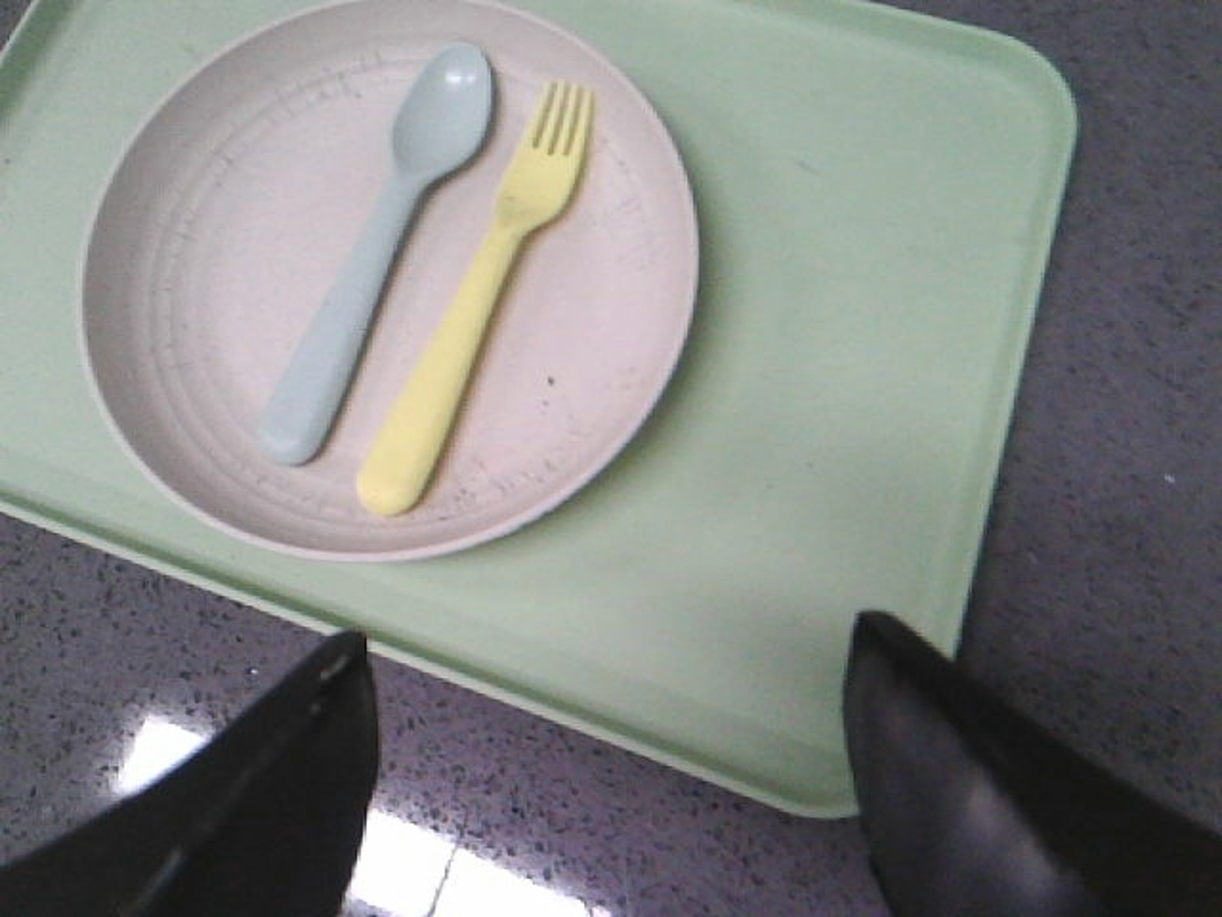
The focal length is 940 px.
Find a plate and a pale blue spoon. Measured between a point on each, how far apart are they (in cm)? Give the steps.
Plate: pixel (239, 195), depth ≈ 33.3 cm
Pale blue spoon: pixel (443, 119), depth ≈ 33.2 cm
Gap in the image plane ≈ 7.7 cm
Depth gap = 33.3 − 33.2 = 0.1 cm
Straight-line distance = √(gap in the image plane² + depth gap²) = √(7.7² + 0.1²) = 7.7 cm
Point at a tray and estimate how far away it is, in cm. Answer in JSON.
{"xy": [875, 151], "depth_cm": 33.1}
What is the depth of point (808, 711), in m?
0.277
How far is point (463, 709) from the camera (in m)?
0.284
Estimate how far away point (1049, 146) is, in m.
0.323
